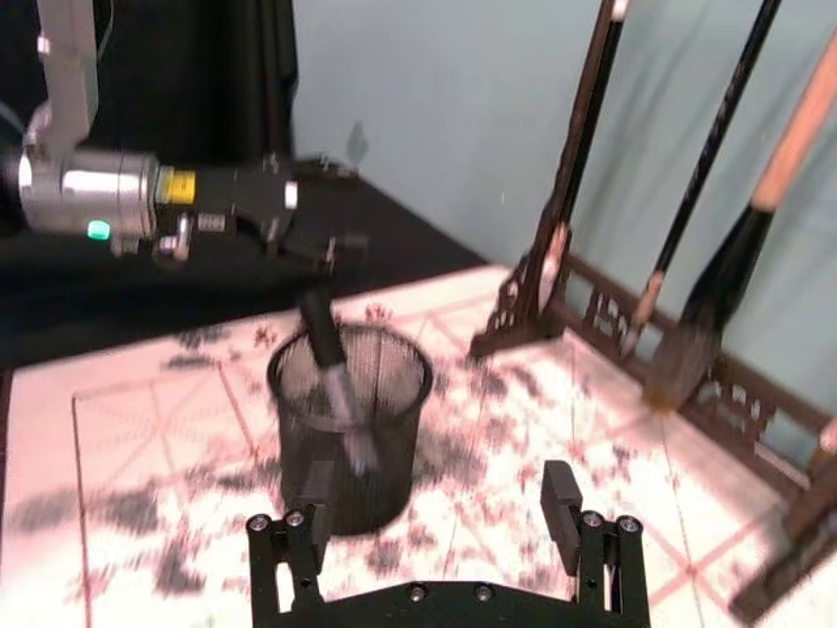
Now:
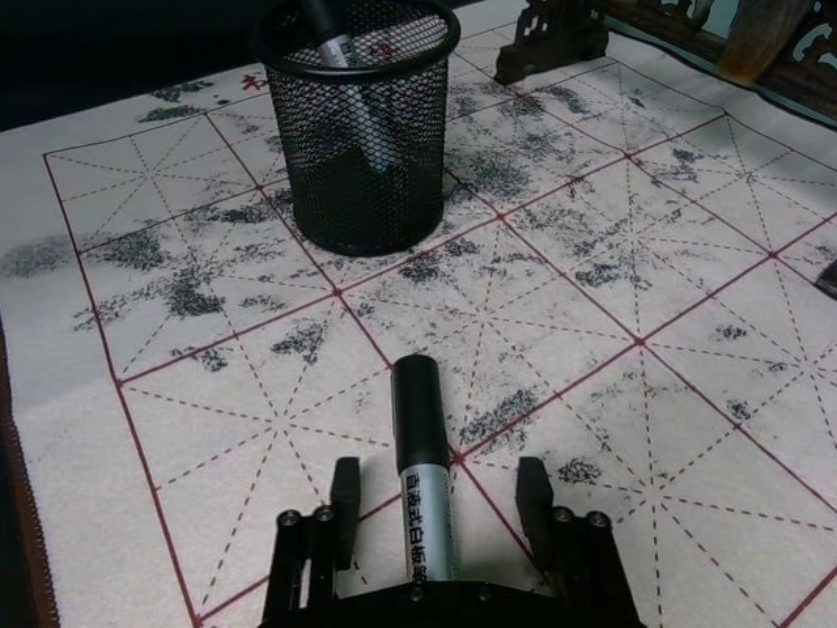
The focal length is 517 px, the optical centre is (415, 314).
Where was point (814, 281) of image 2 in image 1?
[726, 610]
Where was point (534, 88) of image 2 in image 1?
[501, 366]
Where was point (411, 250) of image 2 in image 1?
[378, 533]
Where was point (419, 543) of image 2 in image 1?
out of view
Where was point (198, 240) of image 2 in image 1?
[192, 506]
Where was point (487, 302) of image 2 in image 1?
hidden
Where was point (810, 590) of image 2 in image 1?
out of view
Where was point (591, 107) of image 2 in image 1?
[547, 394]
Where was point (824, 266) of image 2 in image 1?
[736, 591]
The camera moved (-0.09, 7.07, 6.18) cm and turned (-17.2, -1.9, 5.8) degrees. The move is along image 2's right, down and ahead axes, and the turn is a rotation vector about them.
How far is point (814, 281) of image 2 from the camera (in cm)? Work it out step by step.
Same point in image 1: (726, 610)
Lens distortion: small
Corrected for the turn = (726, 610) rotated by (17.2, 1.9, -5.8) degrees = (734, 404)
Parallax in y = 404 − 281 = 123 px
Pixels from centre = 404 − 314 = 90 px
Depth = (focal length × move down − pixels from centre × move ahead) ÷ parallax = (517 × 7.07 − 90 × 6.18) ÷ 123 = (3655.19 − 556.2) ÷ 123 = 3098.99 ÷ 123 = 25.2 cm
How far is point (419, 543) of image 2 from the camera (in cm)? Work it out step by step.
Same point in image 1: out of view, so can't triangulate
Depth by eye ≈ 16.5 cm
